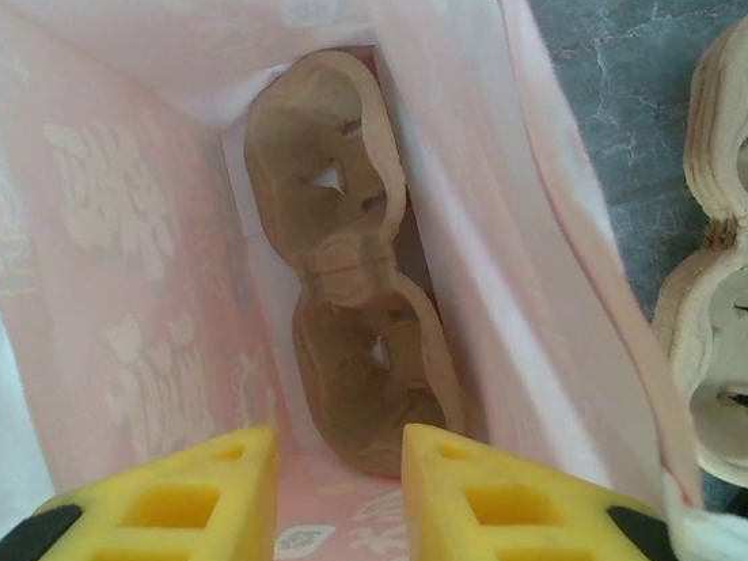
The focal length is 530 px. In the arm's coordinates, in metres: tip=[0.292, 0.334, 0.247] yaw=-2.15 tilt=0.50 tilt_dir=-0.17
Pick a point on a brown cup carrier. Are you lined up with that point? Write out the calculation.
Brown cup carrier: at (725, 184)
Where the gripper would land: (424, 311)
Error right in the picture ~ 0.132 m
Error up in the picture ~ 0.065 m
Picture right, in the arm's axes = (cos(yaw), sin(yaw)) = (cos(-2.15), sin(-2.15)) = (-0.547, -0.837)
Picture up, in the arm's axes = (-sin(yaw), cos(yaw)) = (0.837, -0.547)
Move = error right * picture right + error up * picture up = 0.132 * (-0.547, -0.837) + 0.065 * (0.837, -0.547) = (-0.018, -0.146) m
Target = tip + move = (0.292, 0.334) + (-0.018, -0.146) = (0.274, 0.188) m
Length of the move = sqrt((-0.018)**2 + (-0.146)**2) = 0.147 m
Lined up (within 0.02 m)? 0.147 >= 0.02, so no
